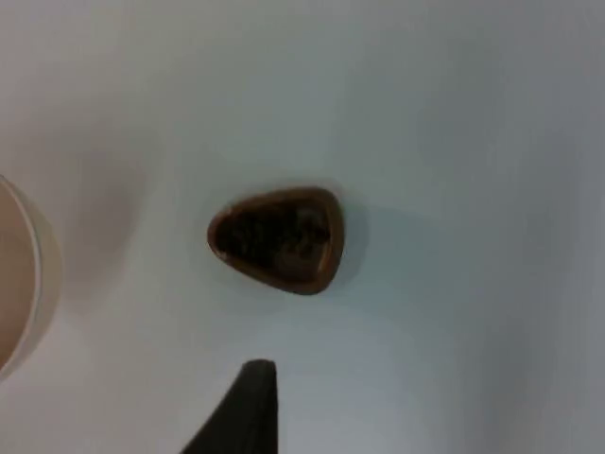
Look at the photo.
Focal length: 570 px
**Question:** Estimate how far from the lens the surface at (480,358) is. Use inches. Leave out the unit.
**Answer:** 15.3

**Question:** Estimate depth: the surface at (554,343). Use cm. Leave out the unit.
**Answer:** 38.3

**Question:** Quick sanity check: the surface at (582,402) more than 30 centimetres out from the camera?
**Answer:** yep

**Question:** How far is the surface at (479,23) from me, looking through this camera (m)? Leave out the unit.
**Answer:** 0.423

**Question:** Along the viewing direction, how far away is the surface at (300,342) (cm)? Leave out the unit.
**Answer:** 40.8

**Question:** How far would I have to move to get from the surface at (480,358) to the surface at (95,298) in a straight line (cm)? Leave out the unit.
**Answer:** 28.1

